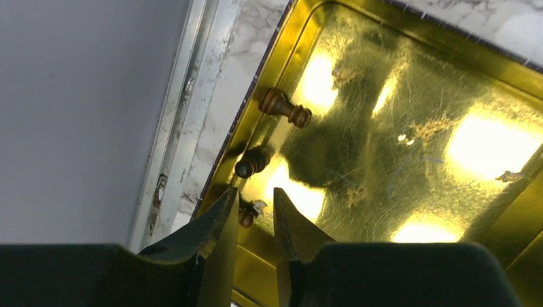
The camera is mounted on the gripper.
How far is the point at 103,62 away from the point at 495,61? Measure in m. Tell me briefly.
approx 0.221 meters

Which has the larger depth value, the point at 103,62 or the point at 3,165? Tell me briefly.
It would be the point at 103,62.

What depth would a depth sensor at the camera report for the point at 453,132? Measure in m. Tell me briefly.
It's about 0.164 meters away.

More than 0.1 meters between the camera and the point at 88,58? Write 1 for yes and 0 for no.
1

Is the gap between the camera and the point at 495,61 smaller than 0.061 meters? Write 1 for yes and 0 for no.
0

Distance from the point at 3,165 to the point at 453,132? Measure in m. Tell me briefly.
I'd say 0.241 meters.

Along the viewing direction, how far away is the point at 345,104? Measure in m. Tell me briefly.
0.176 meters from the camera.

